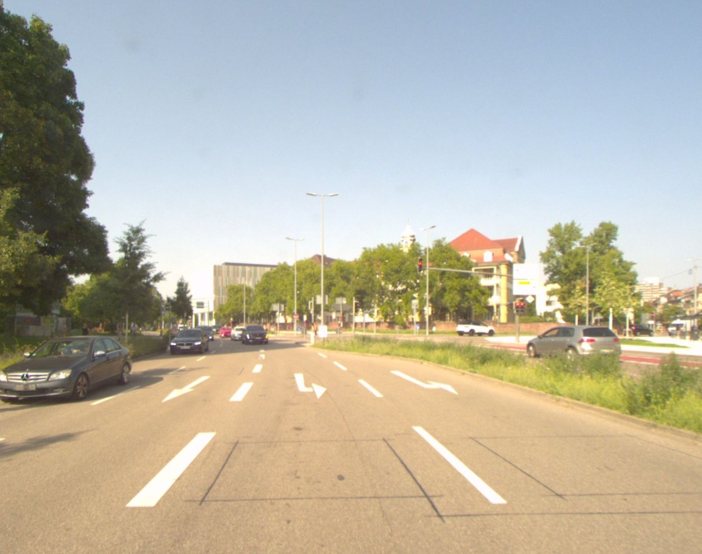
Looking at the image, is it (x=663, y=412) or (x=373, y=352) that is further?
(x=373, y=352)

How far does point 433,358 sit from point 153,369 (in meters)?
10.6

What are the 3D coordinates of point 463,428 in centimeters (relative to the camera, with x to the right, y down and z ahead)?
(171, 241, 739)

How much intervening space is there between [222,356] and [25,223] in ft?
42.2

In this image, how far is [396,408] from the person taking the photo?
903cm

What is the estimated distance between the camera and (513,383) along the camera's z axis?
35.6ft

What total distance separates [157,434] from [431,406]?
525cm

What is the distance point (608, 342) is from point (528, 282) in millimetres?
20166

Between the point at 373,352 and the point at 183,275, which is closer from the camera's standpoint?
the point at 373,352

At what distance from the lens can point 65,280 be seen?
28.4 meters

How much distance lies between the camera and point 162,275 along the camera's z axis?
23752 millimetres

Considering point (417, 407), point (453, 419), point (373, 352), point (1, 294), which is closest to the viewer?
point (453, 419)

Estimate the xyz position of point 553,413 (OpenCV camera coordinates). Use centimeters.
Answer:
(350, 246, 855)

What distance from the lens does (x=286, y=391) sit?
11.3 m

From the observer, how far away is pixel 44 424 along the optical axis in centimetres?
747

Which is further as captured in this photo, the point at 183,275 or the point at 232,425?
the point at 183,275

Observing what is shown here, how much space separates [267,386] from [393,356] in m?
8.67

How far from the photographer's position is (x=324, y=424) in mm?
7618

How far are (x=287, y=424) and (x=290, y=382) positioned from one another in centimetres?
562

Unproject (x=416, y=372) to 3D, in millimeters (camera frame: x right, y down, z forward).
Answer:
(2028, 3188, 15464)

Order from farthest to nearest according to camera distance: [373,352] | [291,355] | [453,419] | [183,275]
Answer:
[183,275] > [291,355] > [373,352] > [453,419]

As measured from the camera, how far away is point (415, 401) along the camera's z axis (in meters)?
9.84

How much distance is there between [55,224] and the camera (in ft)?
75.8
